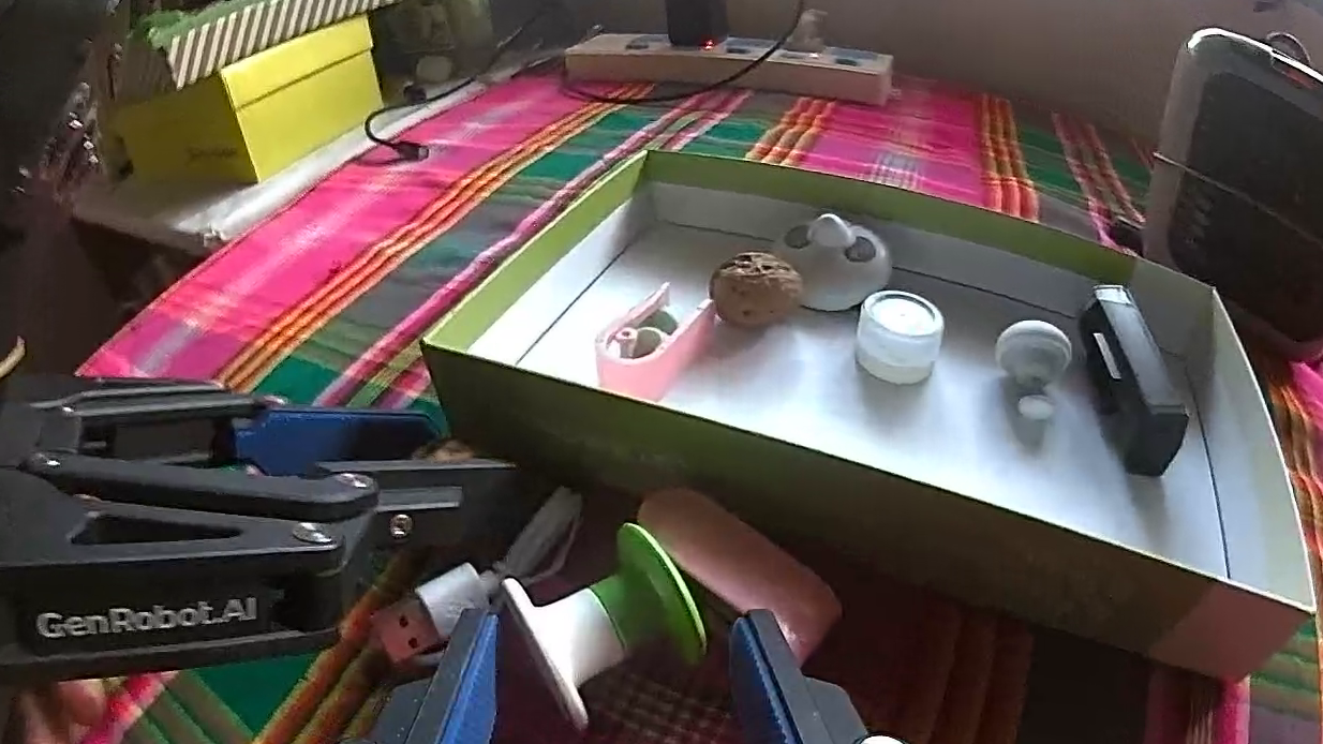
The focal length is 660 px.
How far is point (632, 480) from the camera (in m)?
0.165
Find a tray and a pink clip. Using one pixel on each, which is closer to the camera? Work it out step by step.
Tray: pixel (934, 494), depth ≈ 12.0 cm
Pink clip: pixel (648, 350), depth ≈ 19.8 cm
Depths: 12.0 < 19.8
Closer to the camera: tray
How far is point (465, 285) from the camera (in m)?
0.258
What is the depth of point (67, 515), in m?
0.073
